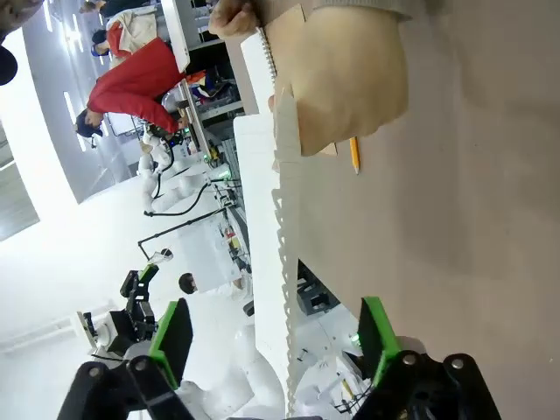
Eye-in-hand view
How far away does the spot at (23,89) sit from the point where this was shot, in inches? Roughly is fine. 110 inches.
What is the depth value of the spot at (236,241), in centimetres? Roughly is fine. 257 centimetres.
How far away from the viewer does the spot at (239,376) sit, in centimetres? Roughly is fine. 82 centimetres.
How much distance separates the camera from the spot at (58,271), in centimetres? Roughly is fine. 354 centimetres.
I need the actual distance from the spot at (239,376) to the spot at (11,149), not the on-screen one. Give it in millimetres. 4162 millimetres.
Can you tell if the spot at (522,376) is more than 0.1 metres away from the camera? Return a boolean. True
